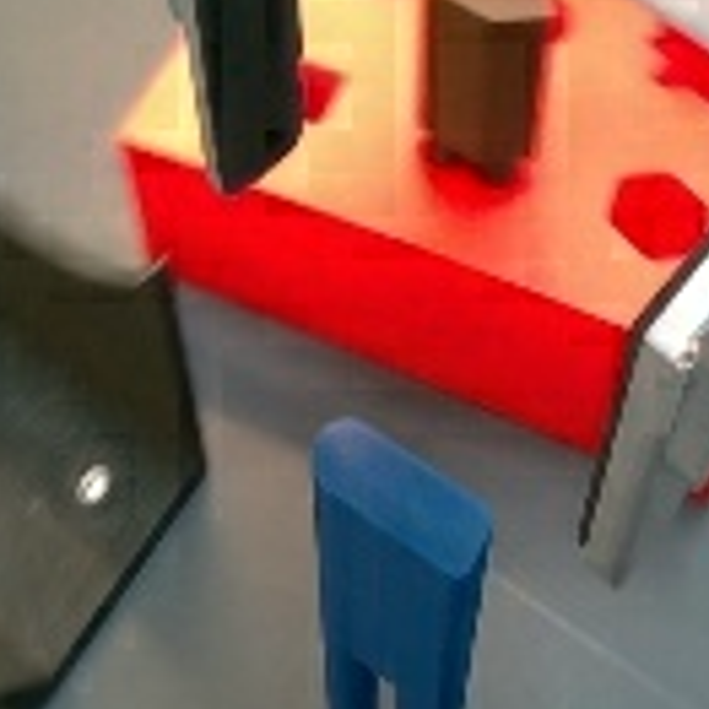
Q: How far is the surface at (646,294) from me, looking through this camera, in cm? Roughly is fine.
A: about 27 cm
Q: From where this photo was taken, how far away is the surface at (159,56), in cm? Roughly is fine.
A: about 43 cm
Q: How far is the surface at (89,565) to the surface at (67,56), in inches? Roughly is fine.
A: about 9 in
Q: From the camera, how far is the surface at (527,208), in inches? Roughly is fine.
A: about 11 in
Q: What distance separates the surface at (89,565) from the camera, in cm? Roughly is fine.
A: about 27 cm
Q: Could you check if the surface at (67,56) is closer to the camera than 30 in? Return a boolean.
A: true
